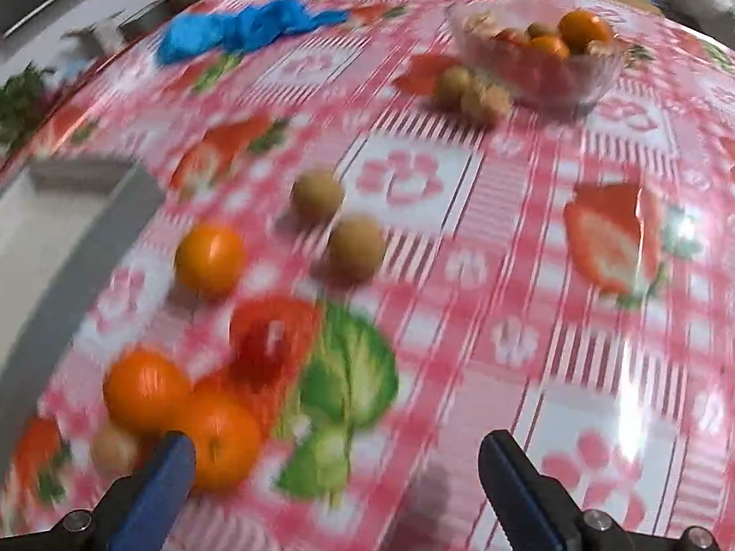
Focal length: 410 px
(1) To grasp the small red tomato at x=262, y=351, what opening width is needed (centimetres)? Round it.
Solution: 2 cm.
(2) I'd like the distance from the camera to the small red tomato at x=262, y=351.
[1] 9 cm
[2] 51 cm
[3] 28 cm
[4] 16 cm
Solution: 4
